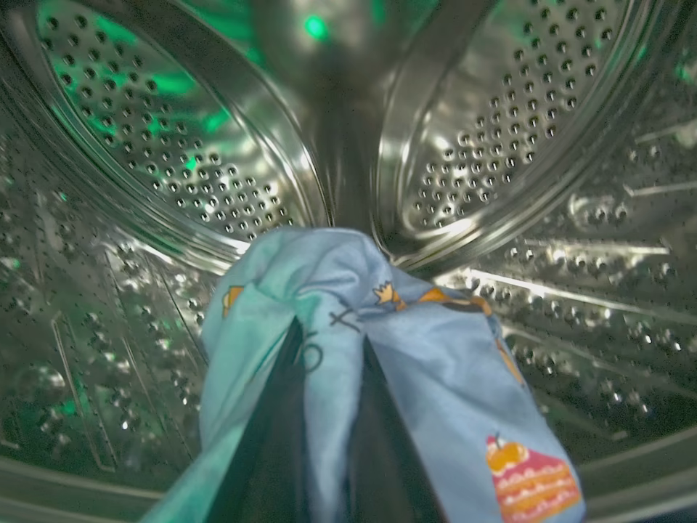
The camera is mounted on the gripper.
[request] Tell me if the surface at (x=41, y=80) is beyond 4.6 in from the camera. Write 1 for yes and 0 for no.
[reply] 1
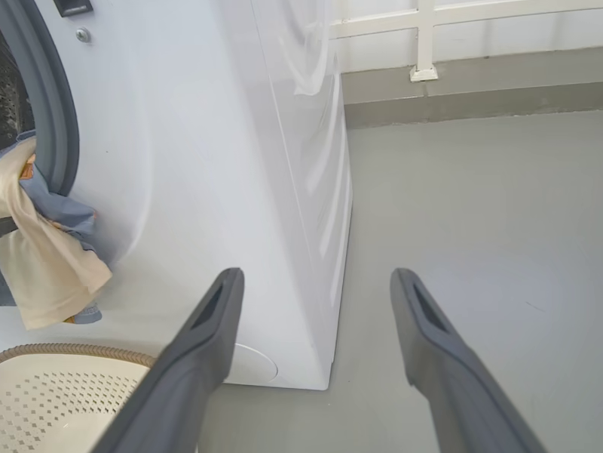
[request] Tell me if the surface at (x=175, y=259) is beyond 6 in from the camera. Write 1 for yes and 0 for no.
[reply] 1
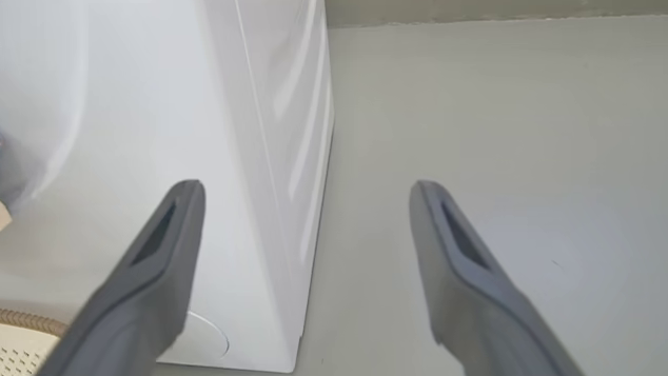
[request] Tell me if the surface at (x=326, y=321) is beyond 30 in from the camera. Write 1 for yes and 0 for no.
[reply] 0
